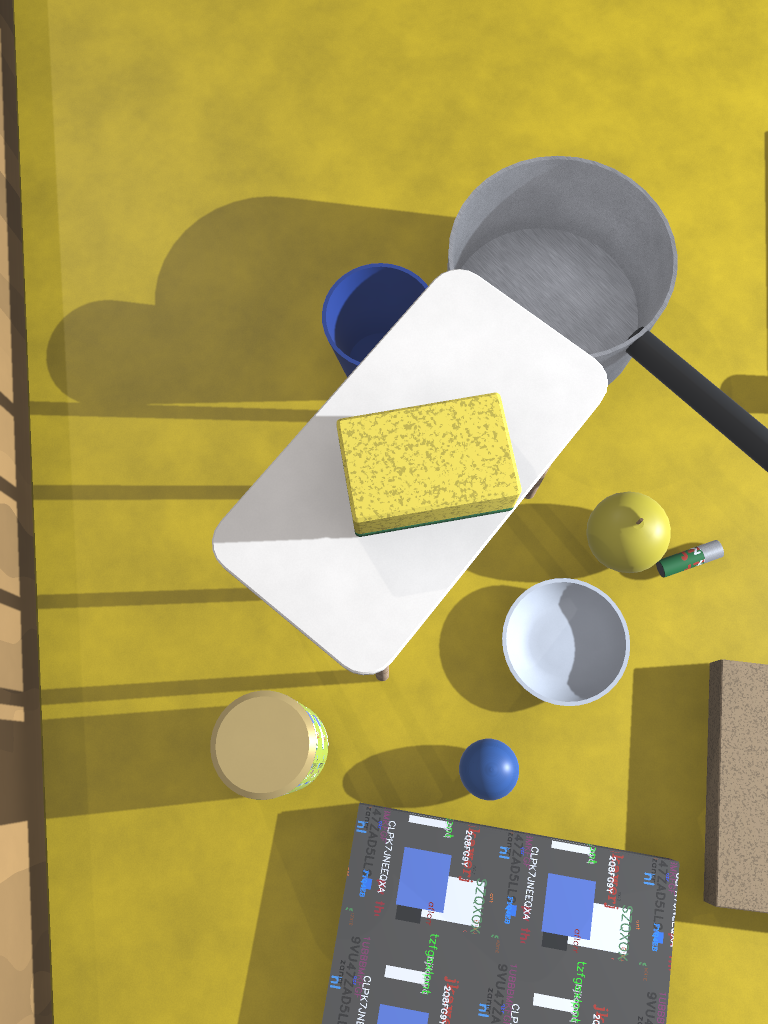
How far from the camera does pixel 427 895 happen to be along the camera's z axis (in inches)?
25.05

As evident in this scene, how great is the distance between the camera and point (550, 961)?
62.5 cm

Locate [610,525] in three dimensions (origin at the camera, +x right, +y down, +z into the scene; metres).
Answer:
(0.166, 0.010, 0.675)

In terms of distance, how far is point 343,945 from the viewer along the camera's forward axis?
629 mm

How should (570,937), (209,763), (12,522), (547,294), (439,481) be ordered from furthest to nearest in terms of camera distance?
(547,294) > (12,522) > (209,763) > (570,937) > (439,481)

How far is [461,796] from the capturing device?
2.220 feet

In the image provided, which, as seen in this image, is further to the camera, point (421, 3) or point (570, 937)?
point (421, 3)

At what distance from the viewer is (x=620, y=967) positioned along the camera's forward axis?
0.62 metres

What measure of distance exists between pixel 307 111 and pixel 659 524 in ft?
1.59

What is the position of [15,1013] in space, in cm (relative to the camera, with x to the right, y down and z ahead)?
(-24.7, 33.6, 61.7)

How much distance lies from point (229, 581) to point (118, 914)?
25.1 centimetres

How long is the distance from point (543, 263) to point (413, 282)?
0.15 metres

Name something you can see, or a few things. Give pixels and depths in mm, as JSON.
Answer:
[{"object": "sponge", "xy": [428, 464], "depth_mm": 486}, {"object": "ball", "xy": [489, 769], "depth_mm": 640}]

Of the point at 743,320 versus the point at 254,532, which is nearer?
the point at 254,532

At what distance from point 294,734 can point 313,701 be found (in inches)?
4.92

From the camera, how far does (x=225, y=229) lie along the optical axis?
799 millimetres

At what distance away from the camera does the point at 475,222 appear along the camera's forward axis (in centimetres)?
74.0

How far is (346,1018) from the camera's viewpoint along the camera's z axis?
0.62 meters
